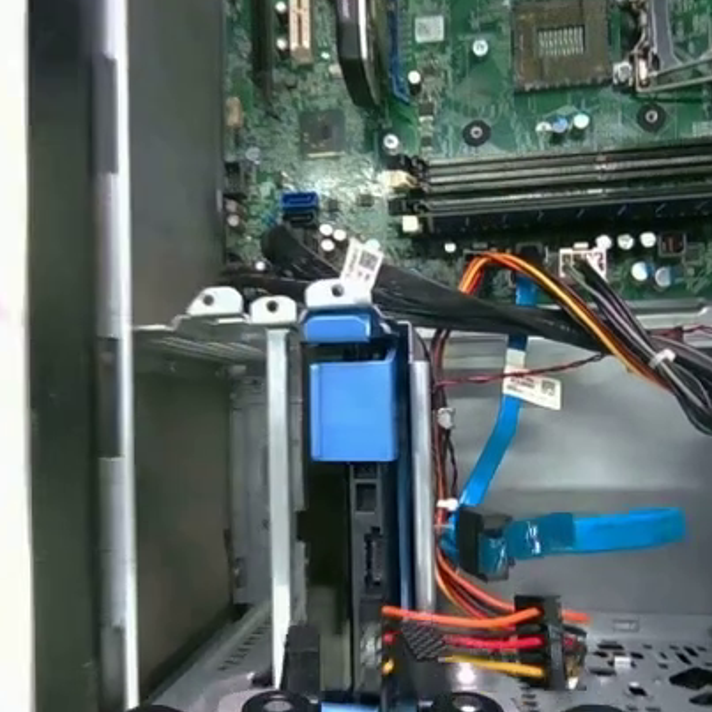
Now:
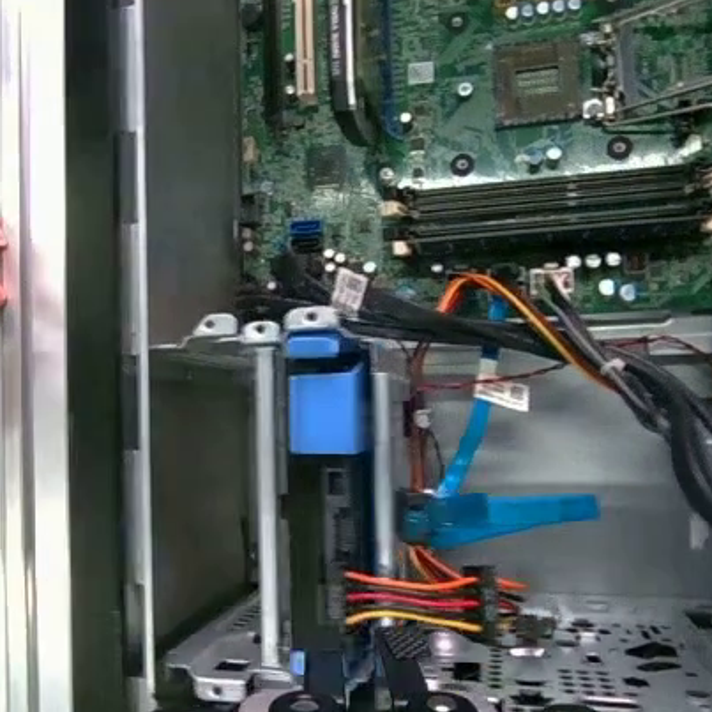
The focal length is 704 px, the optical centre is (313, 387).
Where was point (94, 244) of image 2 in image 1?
[63, 197]
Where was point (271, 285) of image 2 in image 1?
[259, 265]
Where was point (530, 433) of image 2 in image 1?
[552, 436]
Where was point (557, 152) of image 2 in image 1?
[584, 120]
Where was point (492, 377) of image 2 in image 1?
[520, 370]
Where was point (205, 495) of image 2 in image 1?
[188, 507]
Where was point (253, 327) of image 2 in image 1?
[263, 305]
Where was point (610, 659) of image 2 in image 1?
[656, 691]
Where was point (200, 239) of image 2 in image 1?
[182, 207]
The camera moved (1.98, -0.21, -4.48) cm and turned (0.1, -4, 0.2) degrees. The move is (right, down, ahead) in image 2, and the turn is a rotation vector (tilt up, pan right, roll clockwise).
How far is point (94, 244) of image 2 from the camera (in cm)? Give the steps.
Match in image 1: (63, 197)
Lens distortion: small
With the camera's turn undone = (63, 197) rotated by (-0.1, 4, -0.2) degrees = (117, 203)
Parallax in y = 203 - 244 = -41 px
Pixels from centre = 203 - 387 = -184 px
Depth = (focal length × move down - pixels from centre × move ahead) / parallax = (704 × (-0.21) - (-184) × (-4.48)) / (-41) = (-147.84 - 824.32) / (-41) = -972.16 / (-41) = 23.7 cm
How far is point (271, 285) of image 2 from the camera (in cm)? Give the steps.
Match in image 1: (259, 265)
Lens distortion: small
With the camera's turn undone = (259, 265) rotated by (-0.1, 4, -0.2) degrees = (308, 267)
Parallax in x = 308 - 271 = 37 px
Pixels from centre = 308 - 313 = -5 px
Depth = (focal length × move right - pixels from centre × move ahead) / parallax = (704 × 1.98 - (-5) × (-4.48)) / 37 = (1393.92 - 22.4) / 37 = 1371.52 / 37 = 37.1 cm
